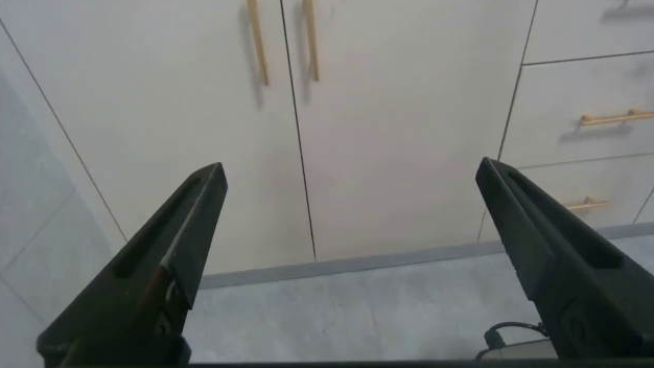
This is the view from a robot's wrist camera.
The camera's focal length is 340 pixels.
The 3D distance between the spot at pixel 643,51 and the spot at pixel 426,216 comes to 51.5 cm.
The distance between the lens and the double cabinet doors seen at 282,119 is 63.9 cm.
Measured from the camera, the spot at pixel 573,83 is 65.4 cm away.
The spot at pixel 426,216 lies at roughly 80.9 cm from the camera.
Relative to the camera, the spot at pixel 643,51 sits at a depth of 63.6 cm.
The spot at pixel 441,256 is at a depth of 95.4 cm.
